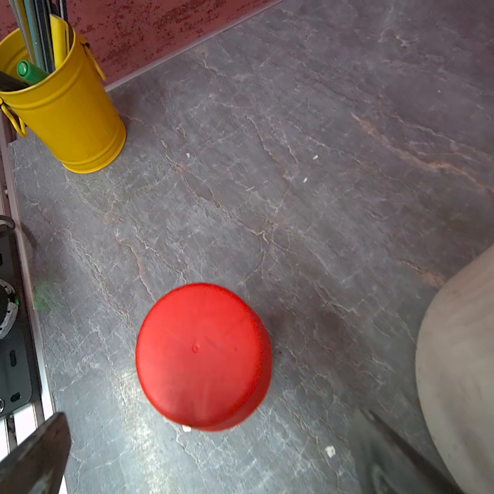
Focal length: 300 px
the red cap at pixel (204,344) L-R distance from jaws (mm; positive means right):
-2
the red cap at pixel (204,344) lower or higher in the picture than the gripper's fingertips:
higher
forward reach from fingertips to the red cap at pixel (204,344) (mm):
52
